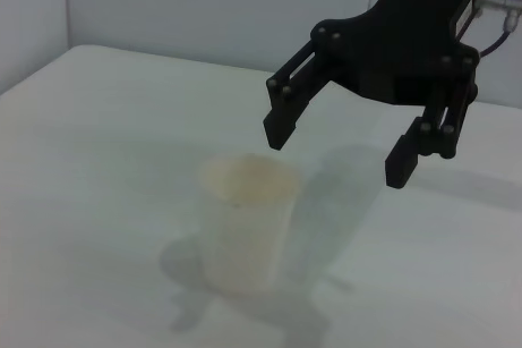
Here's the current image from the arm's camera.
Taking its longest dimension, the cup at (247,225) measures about four inches.
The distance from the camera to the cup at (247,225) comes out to seventeen inches.
